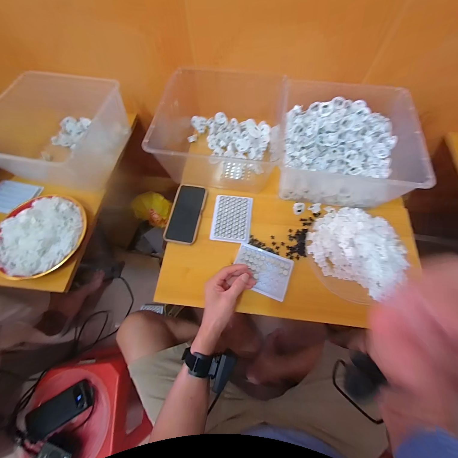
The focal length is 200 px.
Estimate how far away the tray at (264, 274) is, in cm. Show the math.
Edges: (234, 261), (288, 282)
Physical size ≈ 13.3 cm
Apparent size = sqrt((288 - 234)^2 + (282 - 261)^2) = 58 px
Depth = focal length * physical size / apparent size = 200 * 13.3 / 58 = 45.9 cm
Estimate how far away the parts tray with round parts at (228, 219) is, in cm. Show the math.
Edges: (234, 195), (230, 242)
Physical size ≈ 12.2 cm
Apparent size = sqrt((234 - 230)^2 + (242 - 195)^2) = 47 px
Depth = focal length * physical size / apparent size = 200 * 12.2 / 47 = 51.9 cm
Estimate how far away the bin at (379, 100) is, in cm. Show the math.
Edges: (279, 180), (435, 180)
Physical size ≈ 41.6 cm
Apparent size = 435 - 279 = 156 px
Depth = focal length * physical size / apparent size = 200 * 41.6 / 156 = 53.3 cm
